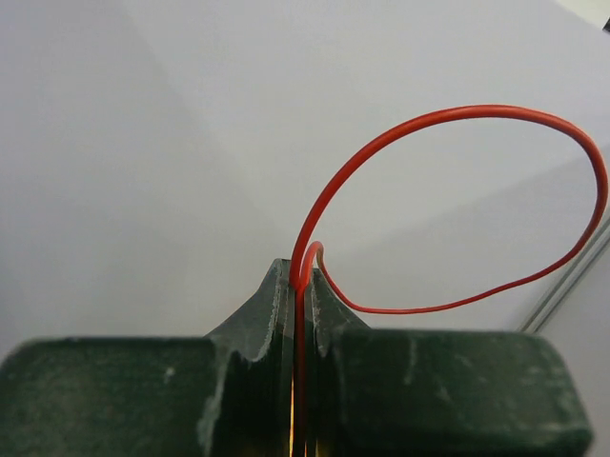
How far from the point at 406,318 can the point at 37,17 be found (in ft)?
2.549

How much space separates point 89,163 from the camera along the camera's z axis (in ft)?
1.759

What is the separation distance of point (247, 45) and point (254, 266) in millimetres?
356

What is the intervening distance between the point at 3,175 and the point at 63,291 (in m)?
0.209

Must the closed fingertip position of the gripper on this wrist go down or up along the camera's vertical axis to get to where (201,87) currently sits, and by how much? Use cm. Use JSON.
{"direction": "up", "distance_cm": 21.7}

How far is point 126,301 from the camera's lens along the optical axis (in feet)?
2.149

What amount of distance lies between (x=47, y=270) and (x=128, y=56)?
36.8 centimetres

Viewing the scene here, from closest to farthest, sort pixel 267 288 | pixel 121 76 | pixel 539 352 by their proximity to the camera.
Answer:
1. pixel 539 352
2. pixel 267 288
3. pixel 121 76

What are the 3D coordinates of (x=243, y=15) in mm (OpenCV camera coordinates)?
(-81, -280, 483)

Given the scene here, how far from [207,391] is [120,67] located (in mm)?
558

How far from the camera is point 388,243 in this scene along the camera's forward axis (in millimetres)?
697

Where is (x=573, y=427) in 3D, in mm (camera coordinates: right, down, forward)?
(21, 15, 29)

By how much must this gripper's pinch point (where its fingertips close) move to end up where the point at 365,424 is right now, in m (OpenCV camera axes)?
(0.009, -0.001, -0.117)

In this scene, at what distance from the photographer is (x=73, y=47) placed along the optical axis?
464 mm

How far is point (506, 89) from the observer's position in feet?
1.962

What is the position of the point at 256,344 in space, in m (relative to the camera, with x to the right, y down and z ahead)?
(-0.010, 0.022, 0.073)

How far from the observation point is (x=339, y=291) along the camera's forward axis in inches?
28.71

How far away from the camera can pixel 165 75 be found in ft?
1.638

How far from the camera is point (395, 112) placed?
1.919 ft

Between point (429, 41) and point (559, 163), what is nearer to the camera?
point (429, 41)

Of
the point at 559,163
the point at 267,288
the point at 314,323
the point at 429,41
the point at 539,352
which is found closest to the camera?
the point at 539,352

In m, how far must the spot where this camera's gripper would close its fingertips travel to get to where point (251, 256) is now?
0.519

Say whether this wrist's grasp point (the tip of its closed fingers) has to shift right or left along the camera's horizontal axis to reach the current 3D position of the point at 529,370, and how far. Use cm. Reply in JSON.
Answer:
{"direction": "right", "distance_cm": 2.2}

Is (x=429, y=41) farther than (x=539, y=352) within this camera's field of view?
Yes

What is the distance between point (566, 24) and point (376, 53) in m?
0.303

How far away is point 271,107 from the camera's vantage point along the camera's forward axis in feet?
1.793

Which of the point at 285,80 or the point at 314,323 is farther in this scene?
the point at 285,80
